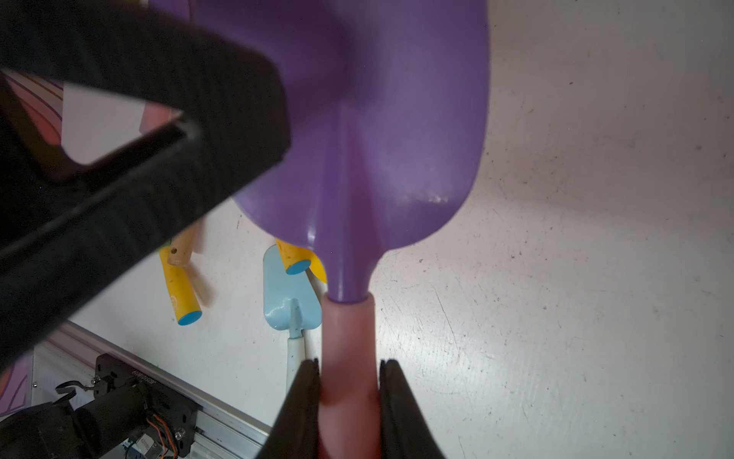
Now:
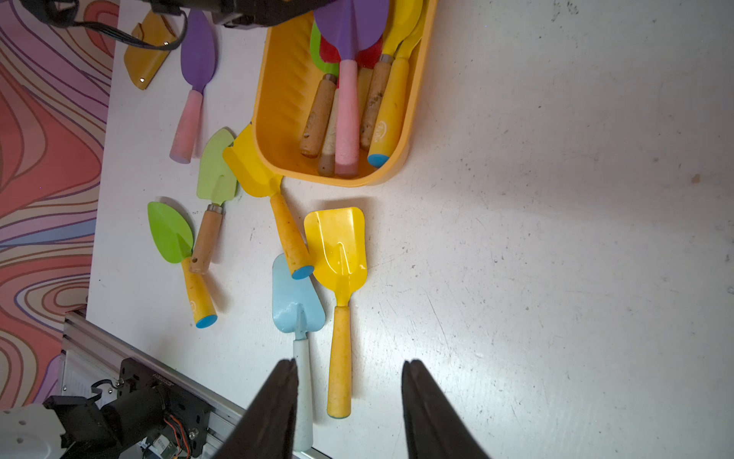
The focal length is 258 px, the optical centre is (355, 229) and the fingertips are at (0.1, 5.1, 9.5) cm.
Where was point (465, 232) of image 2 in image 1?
[480, 224]
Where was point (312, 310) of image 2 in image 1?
[308, 306]
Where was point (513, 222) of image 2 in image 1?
[534, 214]
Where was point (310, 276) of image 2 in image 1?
[306, 271]
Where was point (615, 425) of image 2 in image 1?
[631, 428]
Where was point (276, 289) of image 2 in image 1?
[268, 283]
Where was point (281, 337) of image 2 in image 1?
[274, 335]
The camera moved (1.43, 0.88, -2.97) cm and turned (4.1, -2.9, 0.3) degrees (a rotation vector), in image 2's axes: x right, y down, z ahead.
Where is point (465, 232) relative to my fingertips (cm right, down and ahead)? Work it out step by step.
Match in image 1: (480, 224)
Lens distortion: small
Without the rotation = (480, 224) rotated by (-4.1, 2.9, -0.3) degrees = (497, 242)
Disparity in x = 497 - 465 = 32 px
Pixels from centre = 497 - 355 = 142 px
Depth = (focal length × move right - pixels from centre × move ahead) / disparity = (258 × 1.43 - 142 × (-2.97)) / 32 = (368.94 - (-421.74)) / 32 = 790.68 / 32 = 24.7 cm
Right of the camera = (x - centre x) × depth / focal length = (465 - 355) × 24.7 / 258 = 10.5 cm
Down from the camera = (y - centre y) × depth / focal length = (232 - 229) × 24.7 / 258 = 0.3 cm
From the fingertips = (right, down, depth) - fingertips = (10.5, 0.3, 24.7) - (0.1, 5.1, 9.5) = (10.4, -4.8, 15.2) cm
Between the fingers? no
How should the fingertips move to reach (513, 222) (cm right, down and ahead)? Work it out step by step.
Match in image 1: (534, 214)
Lens distortion: small
Without the rotation = (534, 214) rotated by (-4.1, 2.9, -0.3) degrees = (554, 231)
Disparity in x = 554 - 513 = 41 px
Pixels from centre = 554 - 355 = 199 px
Depth = (focal length × move right - pixels from centre × move ahead) / disparity = (258 × 1.43 - 199 × (-2.97)) / 41 = (368.94 - (-591.03)) / 41 = 959.97 / 41 = 23.4 cm
Right of the camera ≈ 14.5 cm
Down from the camera ≈ -0.5 cm
From the fingertips = (right, down, depth) - fingertips = (14.5, -0.5, 23.4) - (0.1, 5.1, 9.5) = (14.4, -5.6, 13.9) cm
Between the fingers? no
